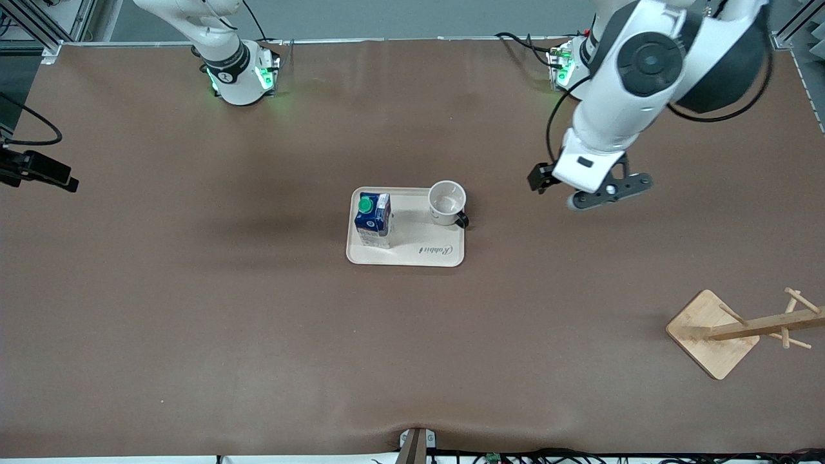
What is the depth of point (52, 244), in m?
1.14
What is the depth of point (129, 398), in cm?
99.6
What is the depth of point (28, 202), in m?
1.18
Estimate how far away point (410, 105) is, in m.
1.26
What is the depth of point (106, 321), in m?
1.06
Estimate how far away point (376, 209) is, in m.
0.92
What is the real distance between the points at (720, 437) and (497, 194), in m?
0.75
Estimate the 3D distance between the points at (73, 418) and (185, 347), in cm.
28.0
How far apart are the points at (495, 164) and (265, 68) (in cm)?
75.3
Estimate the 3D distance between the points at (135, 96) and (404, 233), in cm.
94.4
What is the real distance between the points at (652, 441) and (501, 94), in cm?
98.3
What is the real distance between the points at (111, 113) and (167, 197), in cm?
36.5
